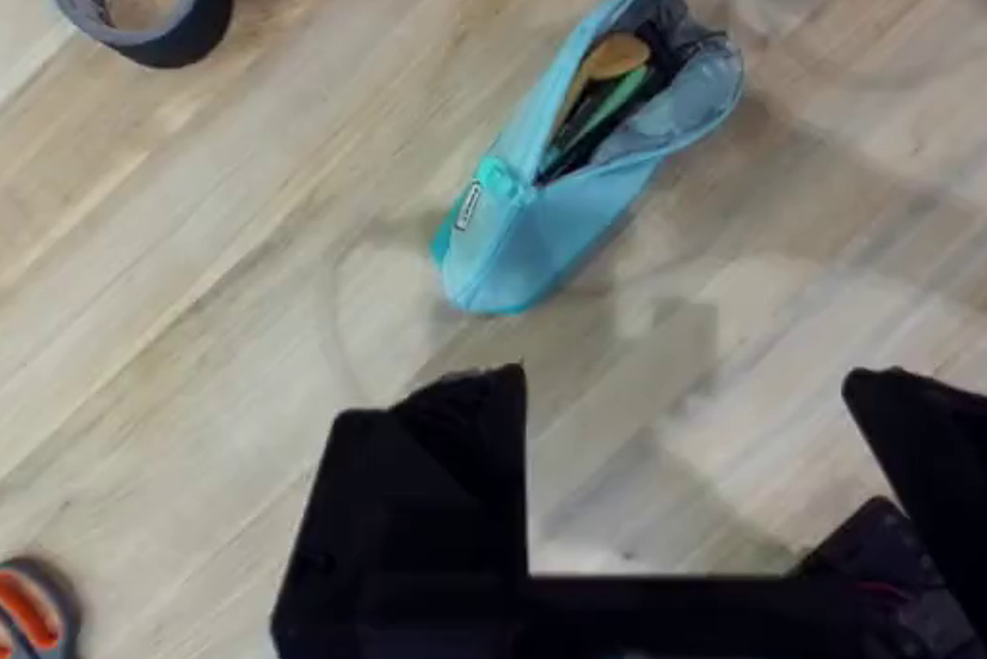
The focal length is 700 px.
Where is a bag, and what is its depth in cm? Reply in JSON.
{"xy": [527, 221], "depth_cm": 39.3}
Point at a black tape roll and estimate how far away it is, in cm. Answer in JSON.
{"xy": [173, 45], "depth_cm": 43.8}
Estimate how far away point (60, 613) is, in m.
0.483
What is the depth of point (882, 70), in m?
0.484
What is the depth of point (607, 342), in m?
0.492
